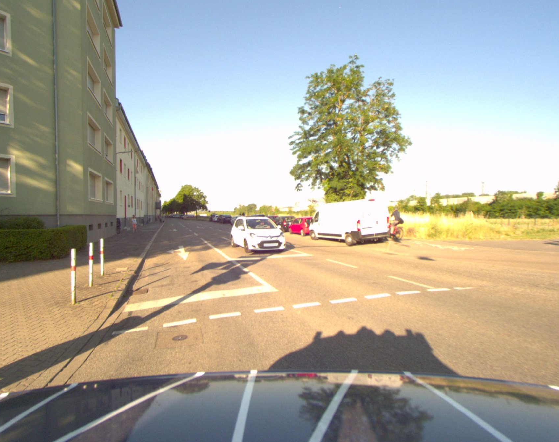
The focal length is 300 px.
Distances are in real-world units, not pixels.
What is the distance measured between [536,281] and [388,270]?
3416mm

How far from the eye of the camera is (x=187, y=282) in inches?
302

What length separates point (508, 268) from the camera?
1026 centimetres

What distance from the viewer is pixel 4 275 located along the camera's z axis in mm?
7830

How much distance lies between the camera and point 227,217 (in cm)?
5353

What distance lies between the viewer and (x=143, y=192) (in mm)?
48563

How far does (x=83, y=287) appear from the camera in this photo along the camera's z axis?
679 cm

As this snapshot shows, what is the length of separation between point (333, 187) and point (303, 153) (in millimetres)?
4388

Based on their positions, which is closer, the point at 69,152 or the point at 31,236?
the point at 31,236

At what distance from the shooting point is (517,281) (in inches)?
319

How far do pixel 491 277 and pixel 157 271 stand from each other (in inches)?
379

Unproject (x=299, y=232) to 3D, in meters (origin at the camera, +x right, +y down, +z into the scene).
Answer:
(1.53, 0.91, 23.61)

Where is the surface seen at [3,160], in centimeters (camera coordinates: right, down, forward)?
(-1129, -244, 1124)

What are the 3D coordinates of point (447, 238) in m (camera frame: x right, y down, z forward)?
(9.61, 1.00, 18.11)

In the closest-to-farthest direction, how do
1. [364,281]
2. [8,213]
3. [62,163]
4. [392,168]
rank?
[364,281], [8,213], [62,163], [392,168]

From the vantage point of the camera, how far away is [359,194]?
95.4 feet

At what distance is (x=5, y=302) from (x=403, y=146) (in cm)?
2703

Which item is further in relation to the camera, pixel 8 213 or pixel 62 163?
pixel 62 163

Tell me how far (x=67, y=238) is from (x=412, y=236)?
1784 cm

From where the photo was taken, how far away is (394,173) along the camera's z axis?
27.7 m

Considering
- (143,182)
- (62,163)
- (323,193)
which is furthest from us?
(143,182)

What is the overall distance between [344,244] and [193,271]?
35.7 ft
